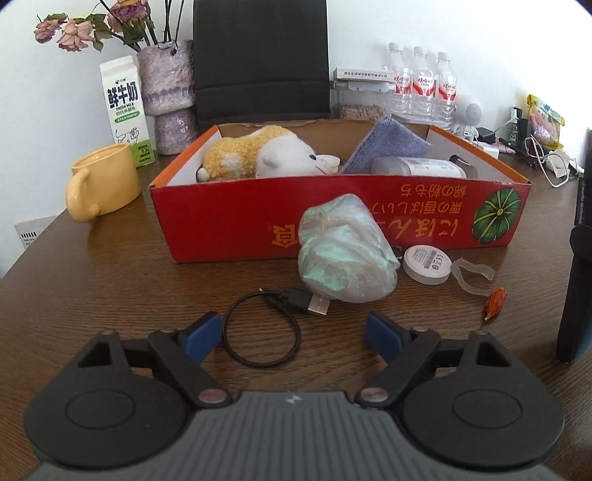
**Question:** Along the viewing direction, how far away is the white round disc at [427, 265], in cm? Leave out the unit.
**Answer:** 19.3

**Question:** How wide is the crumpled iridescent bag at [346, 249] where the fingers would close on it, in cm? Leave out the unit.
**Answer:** 5.4

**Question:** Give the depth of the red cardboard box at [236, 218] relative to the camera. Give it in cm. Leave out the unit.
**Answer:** 19.4

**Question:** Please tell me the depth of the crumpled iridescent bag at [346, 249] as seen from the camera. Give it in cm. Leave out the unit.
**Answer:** 15.1

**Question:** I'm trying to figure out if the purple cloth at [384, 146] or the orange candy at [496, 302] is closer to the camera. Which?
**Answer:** orange candy

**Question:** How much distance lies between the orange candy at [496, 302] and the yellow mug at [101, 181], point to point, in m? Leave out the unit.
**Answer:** 0.433

